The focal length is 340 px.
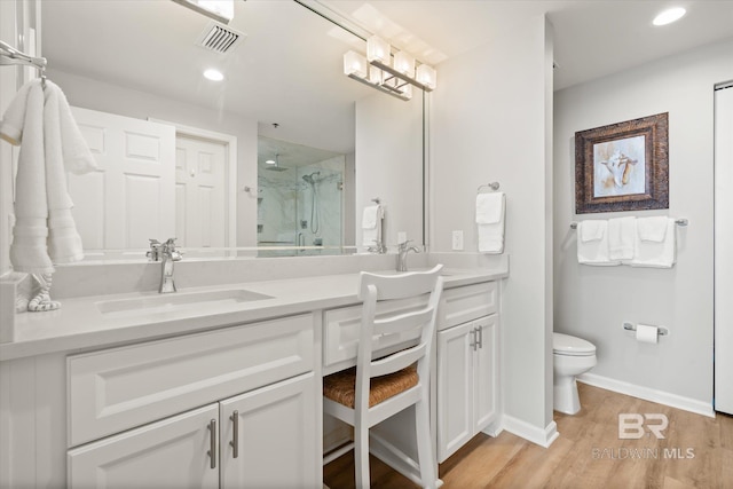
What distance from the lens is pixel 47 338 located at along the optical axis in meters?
0.66

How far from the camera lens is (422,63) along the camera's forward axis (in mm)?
2348

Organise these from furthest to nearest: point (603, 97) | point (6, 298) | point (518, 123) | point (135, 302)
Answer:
1. point (603, 97)
2. point (518, 123)
3. point (135, 302)
4. point (6, 298)

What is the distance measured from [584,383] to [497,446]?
4.05ft

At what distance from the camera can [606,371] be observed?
2527 mm

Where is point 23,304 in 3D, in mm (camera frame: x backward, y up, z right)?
(-892, -155, -894)

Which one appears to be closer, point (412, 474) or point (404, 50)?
point (412, 474)

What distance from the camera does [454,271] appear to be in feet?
7.02

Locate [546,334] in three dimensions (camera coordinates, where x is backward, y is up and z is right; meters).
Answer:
(-1.89, -0.50, 1.00)

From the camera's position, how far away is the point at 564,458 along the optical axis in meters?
1.71

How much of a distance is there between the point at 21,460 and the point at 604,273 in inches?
121

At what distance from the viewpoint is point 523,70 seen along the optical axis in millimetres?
1948

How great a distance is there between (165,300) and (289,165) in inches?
33.0

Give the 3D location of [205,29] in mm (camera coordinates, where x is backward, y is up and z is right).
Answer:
(-1423, 896, -670)

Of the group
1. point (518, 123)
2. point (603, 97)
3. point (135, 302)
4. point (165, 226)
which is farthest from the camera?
point (603, 97)

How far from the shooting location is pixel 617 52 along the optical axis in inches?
87.4

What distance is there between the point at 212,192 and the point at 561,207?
2.57m

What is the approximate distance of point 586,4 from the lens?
1.77m

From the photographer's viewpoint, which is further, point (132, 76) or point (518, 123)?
point (518, 123)

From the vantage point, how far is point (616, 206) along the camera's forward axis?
246 cm

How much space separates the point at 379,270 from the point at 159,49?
1.51 metres

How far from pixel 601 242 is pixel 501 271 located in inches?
40.2

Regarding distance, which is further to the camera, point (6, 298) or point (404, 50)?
point (404, 50)
